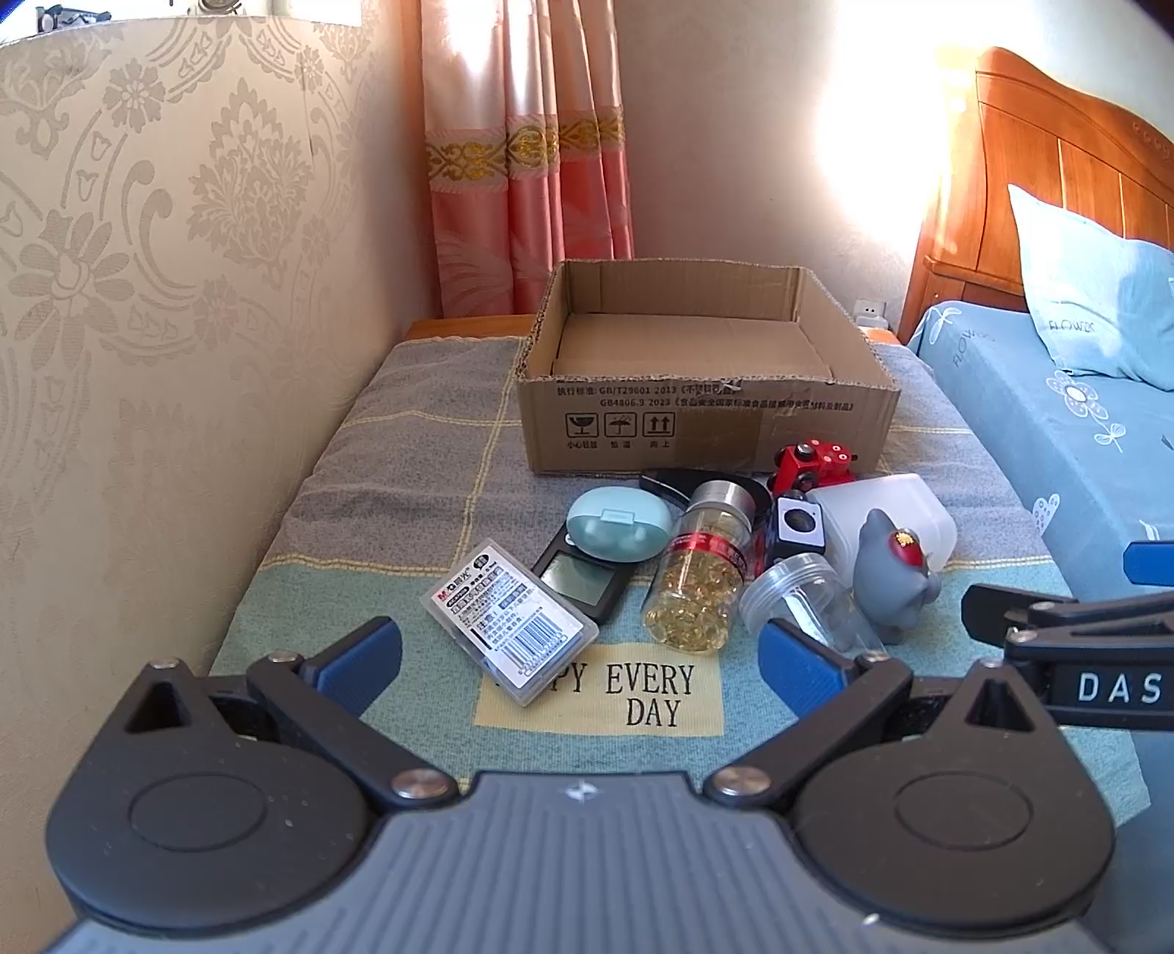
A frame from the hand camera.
To grasp the teal oval case, the gripper must open about 0.059 m.
Between the brown cardboard box and the teal oval case, the greater distance from the camera belongs to the brown cardboard box.
